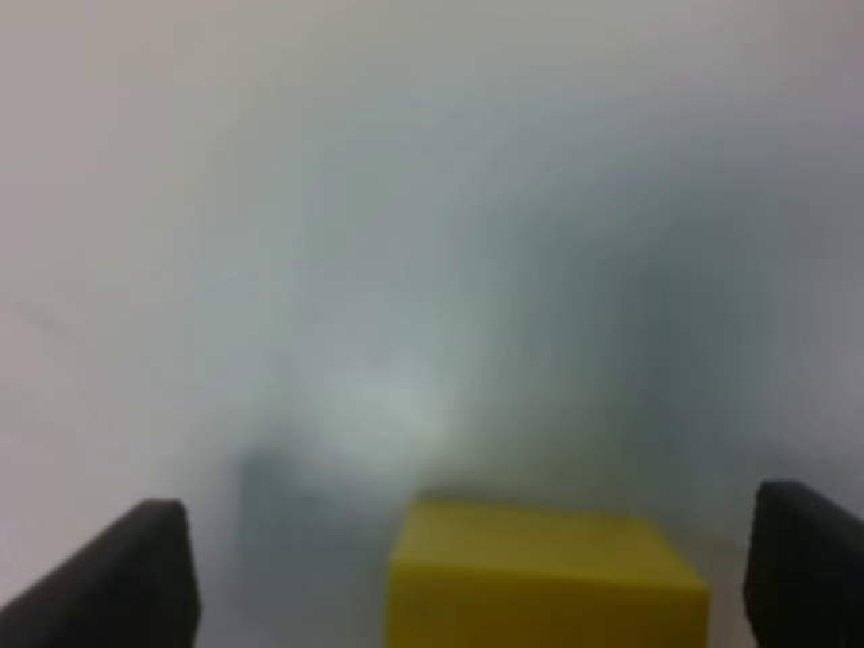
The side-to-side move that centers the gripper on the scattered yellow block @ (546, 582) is 1.1 cm right.
